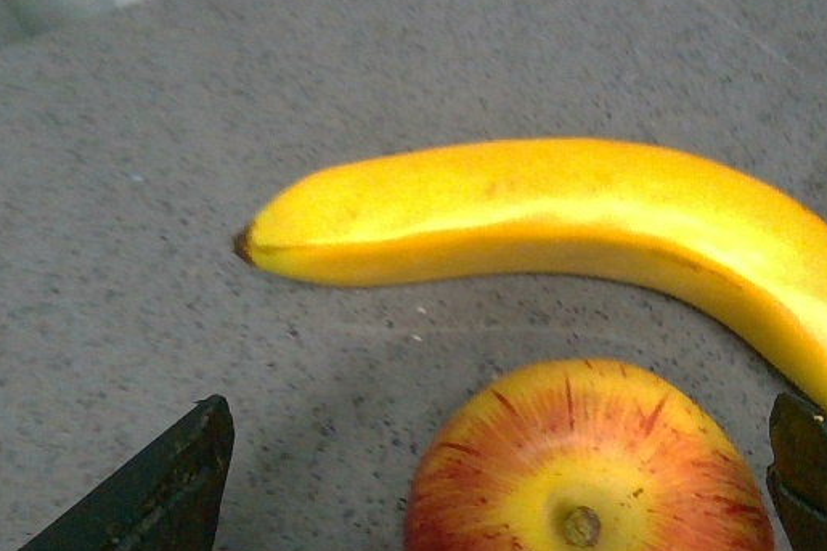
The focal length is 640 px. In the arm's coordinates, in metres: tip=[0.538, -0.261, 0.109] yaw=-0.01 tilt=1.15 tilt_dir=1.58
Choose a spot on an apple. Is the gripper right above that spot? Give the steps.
Apple: pixel (585, 510)
Where the gripper would land: (484, 443)
Gap right in the picture ~ 0.016 m
Gap up in the picture ~ -0.012 m
Picture right, in the arm's axes = (cos(yaw), sin(yaw)) = (cos(-0.01), sin(-0.01)) = (1.000, -0.010)
Picture up, in the arm's axes = (-sin(yaw), cos(yaw)) = (0.010, 1.000)
Move = gap right * picture right + gap up * picture up = 0.016 * (1.000, -0.010) + (-0.012) * (0.010, 1.000) = (0.016, -0.012) m
Target = tip + move = (0.538, -0.261) + (0.016, -0.012) = (0.554, -0.273) m
Length of the move = sqrt(0.016**2 + (-0.012)**2) = 0.02000 m
Lined up (within 0.02 m)? 0.02000 >= 0.02, so no
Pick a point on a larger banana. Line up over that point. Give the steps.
Larger banana: pixel (675, 222)
Where the gripper would land: (484, 443)
Gap right in the picture ~ 0.055 m
Gap up in the picture ~ 0.071 m
Picture right, in the arm's axes = (cos(yaw), sin(yaw)) = (cos(-0.01), sin(-0.01)) = (1.000, -0.010)
Picture up, in the arm's axes = (-sin(yaw), cos(yaw)) = (0.010, 1.000)
Move = gap right * picture right + gap up * picture up = 0.055 * (1.000, -0.010) + 0.071 * (0.010, 1.000) = (0.056, 0.070) m
Target = tip + move = (0.538, -0.261) + (0.056, 0.070) = (0.594, -0.191) m
Length of the move = sqrt(0.056**2 + 0.070**2) = 0.090 m
Lined up to begin with (within 0.02 m)? 0.090 >= 0.02, so no
